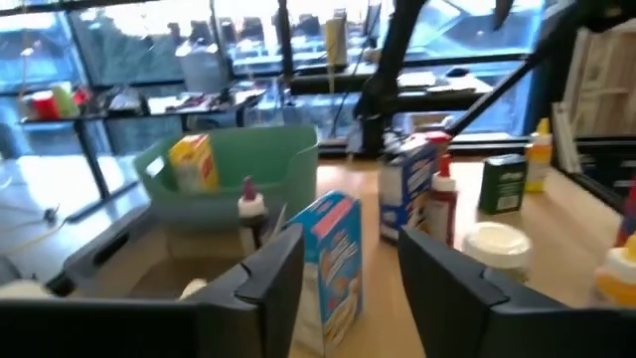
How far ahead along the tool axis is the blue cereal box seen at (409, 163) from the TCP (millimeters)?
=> 264
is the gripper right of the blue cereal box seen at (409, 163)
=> no
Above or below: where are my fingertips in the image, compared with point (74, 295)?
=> above
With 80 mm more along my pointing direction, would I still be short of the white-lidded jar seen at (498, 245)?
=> yes
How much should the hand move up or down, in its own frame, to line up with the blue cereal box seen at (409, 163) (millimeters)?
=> down 52
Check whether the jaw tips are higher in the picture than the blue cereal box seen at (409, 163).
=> no
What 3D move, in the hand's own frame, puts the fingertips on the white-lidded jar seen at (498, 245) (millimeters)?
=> right 119; down 68; forward 108
